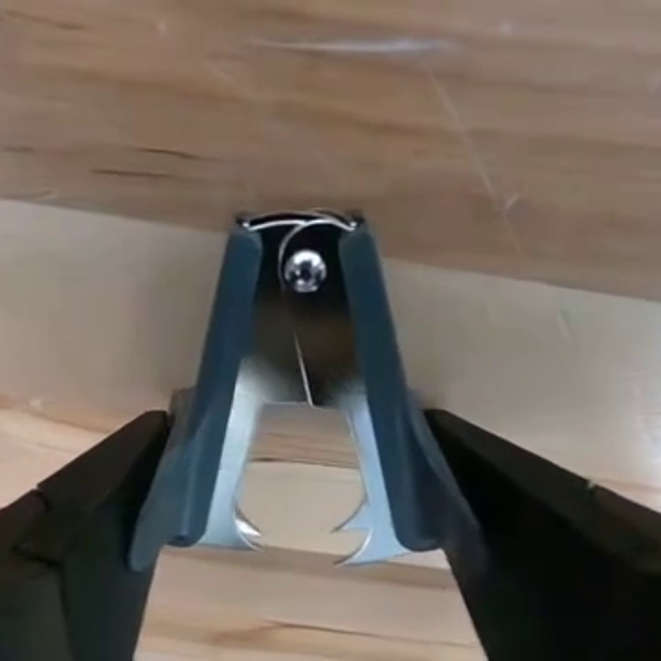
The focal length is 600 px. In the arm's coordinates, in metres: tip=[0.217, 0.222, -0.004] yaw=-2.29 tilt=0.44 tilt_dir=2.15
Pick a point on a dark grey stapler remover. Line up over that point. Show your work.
Dark grey stapler remover: at (294, 349)
Where the gripper would land: (304, 433)
Offset right in the picture ≈ -0.003 m
Offset up in the picture ≈ 0.029 m
Picture right, in the arm's axes = (cos(yaw), sin(yaw)) = (cos(-2.29), sin(-2.29)) = (-0.659, -0.752)
Picture up, in the arm's axes = (-sin(yaw), cos(yaw)) = (0.752, -0.659)
Move = offset right × picture right + offset up × picture up = -0.003 × (-0.659, -0.752) + 0.029 × (0.752, -0.659) = (0.024, -0.017) m
Goal = tip + move = (0.217, 0.222) + (0.024, -0.017) = (0.241, 0.205) m
Length of the move = √(0.024² + (-0.017)²) = 0.029 m
Lined up already (within 0.02 m)? 0.029 ≥ 0.02, so no
